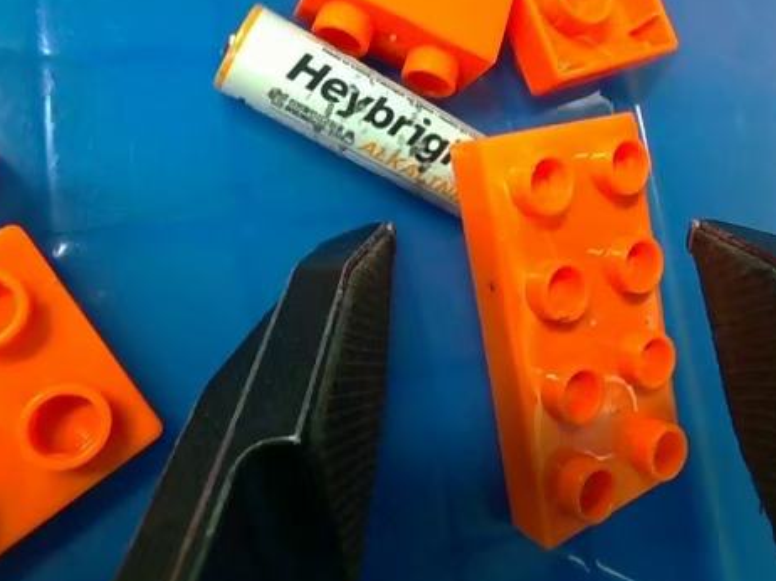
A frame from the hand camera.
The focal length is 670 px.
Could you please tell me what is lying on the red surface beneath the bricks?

The surface is actually blue rather than red, and a white and orange battery is lying on it along with the bricks.

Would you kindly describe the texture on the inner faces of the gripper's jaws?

The inner faces have fine ridges across them.

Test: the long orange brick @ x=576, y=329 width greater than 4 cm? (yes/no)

no

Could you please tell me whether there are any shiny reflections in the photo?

Yes, small bright highlights.

